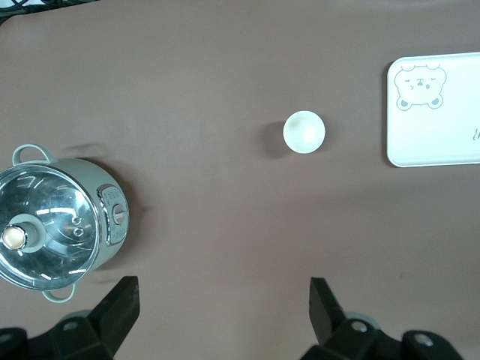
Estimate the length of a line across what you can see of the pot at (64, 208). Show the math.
Actual size: about 26.6 cm
Opposite edges: (35, 289), (77, 159)
Size in the image = sqrt((77 - 35)^2 + (289 - 159)^2) = 137 px
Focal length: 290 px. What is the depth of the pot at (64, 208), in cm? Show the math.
Distance = focal length * actual size / size in the image = 290 * 26.6 / 137 = 56.3 cm
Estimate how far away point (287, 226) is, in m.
0.645
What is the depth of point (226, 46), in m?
0.603
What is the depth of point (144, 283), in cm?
68.0
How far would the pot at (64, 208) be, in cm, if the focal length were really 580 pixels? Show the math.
Distance = focal length * actual size / size in the image = 580 * 26.6 / 137 = 112.6 cm
